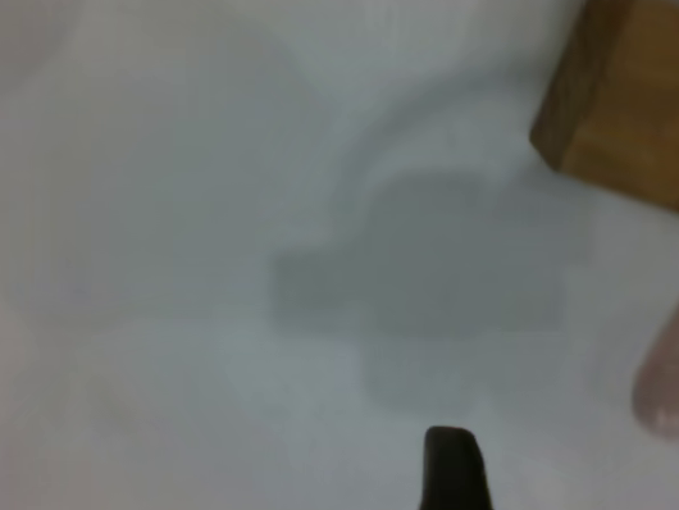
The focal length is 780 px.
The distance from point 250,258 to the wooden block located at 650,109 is 8.9 centimeters.
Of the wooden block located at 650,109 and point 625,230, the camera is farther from point 625,230.
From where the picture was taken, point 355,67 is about 16.3 centimeters away.
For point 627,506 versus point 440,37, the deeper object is point 627,506.
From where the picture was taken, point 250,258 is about 17.8 centimeters away.
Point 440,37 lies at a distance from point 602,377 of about 8.6 centimeters.
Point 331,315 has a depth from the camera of 18.2 centimeters.
